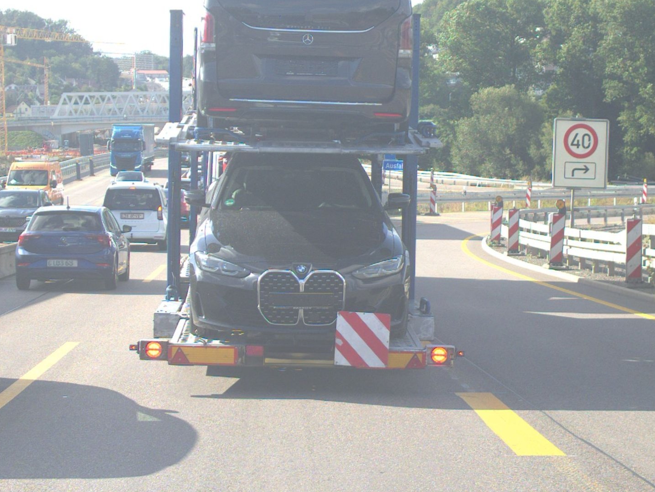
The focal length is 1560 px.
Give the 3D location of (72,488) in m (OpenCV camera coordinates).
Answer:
(-1.40, 1.32, 8.51)

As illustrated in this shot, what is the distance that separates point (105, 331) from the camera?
18562 mm

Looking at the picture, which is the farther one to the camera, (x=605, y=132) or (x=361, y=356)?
(x=605, y=132)

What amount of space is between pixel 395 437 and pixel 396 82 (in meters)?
3.54

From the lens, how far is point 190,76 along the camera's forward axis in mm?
15677

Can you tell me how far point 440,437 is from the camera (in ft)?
34.8

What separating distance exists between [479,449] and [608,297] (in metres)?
15.9

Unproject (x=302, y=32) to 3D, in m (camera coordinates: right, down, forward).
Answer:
(-0.20, -1.73, 12.74)

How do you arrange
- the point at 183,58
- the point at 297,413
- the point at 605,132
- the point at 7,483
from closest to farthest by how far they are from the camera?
the point at 7,483, the point at 297,413, the point at 183,58, the point at 605,132

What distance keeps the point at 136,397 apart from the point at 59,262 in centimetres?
1316

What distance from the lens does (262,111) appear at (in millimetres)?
12764

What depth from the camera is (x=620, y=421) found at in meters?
11.4

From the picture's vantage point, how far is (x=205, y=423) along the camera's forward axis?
1109 cm

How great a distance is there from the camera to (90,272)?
2586 centimetres

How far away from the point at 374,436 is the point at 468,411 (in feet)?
5.79

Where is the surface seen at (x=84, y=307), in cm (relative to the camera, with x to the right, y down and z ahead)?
(-352, 88, 2255)

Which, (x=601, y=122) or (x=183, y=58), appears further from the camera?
(x=601, y=122)

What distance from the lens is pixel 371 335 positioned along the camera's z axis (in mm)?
12266

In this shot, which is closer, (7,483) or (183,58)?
(7,483)

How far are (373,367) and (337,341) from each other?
168 centimetres

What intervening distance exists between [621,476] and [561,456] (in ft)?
2.63

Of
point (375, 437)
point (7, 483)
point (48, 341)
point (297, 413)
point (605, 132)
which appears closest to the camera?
point (7, 483)

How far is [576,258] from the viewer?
33.6 meters
